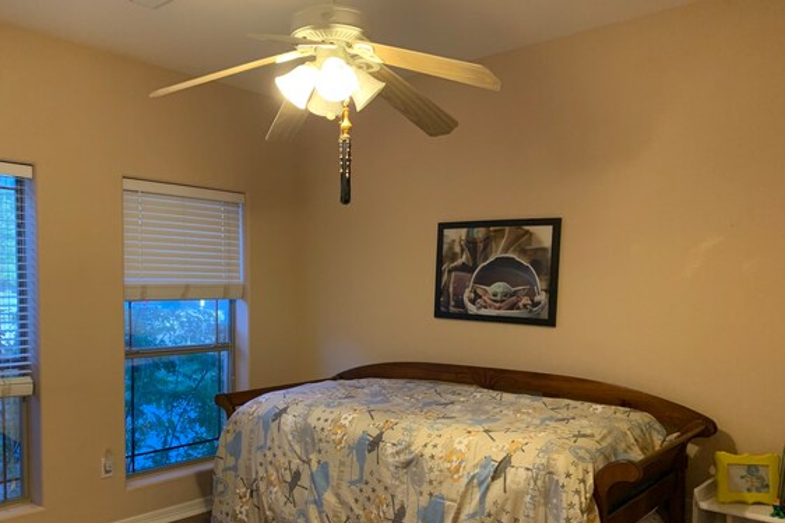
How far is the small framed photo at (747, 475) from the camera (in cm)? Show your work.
Endpoints: (715, 478), (779, 478)
Actual size ≈ 24.2 cm
Size in the image = 779 − 715 = 64 px
Focal length ≈ 660 px
Depth = focal length × actual size ÷ size in the image = 660 × 24.2 ÷ 64 = 249.6 cm
